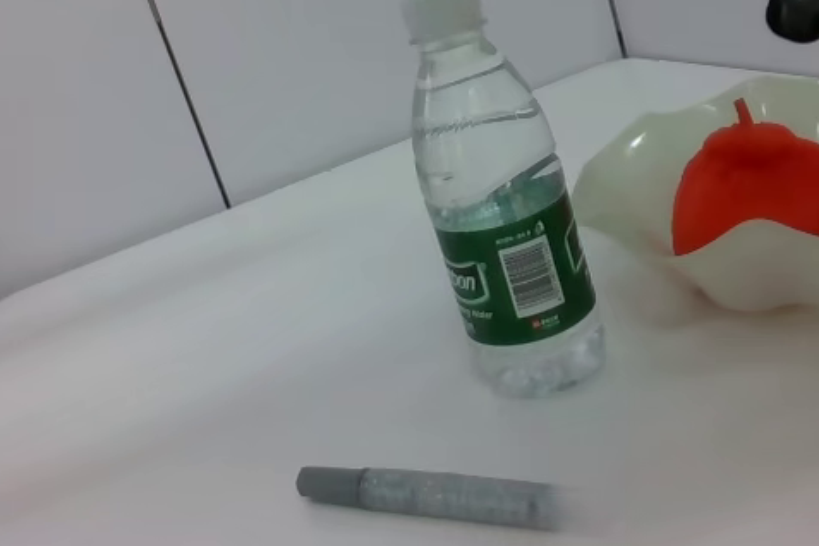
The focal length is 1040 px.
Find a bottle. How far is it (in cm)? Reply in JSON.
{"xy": [500, 230], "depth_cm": 42.0}
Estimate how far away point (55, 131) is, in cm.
84.4
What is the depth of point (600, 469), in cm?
38.5
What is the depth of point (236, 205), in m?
0.908
